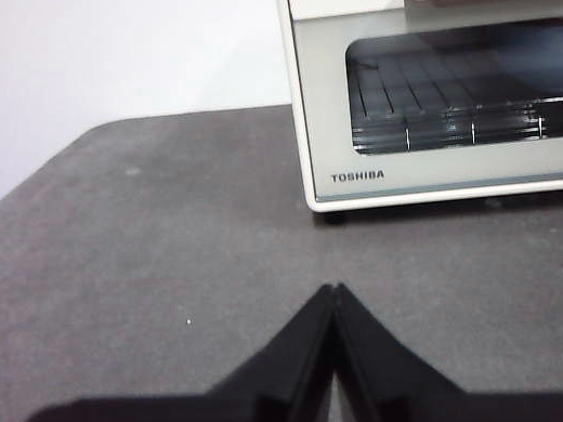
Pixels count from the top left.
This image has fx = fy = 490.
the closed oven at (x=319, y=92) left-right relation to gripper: left
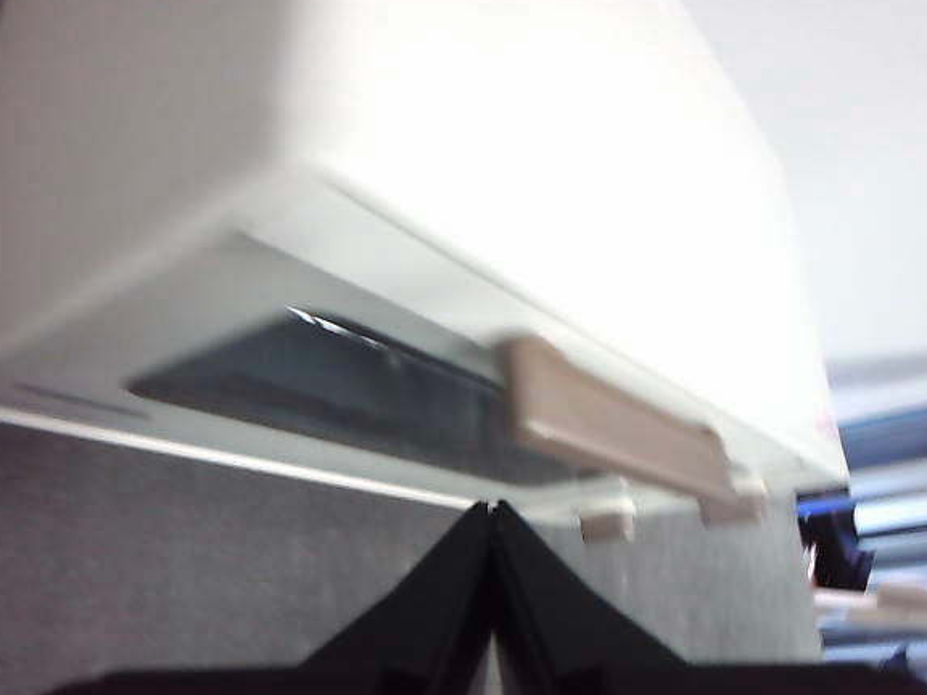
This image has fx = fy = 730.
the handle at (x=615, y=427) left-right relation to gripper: right
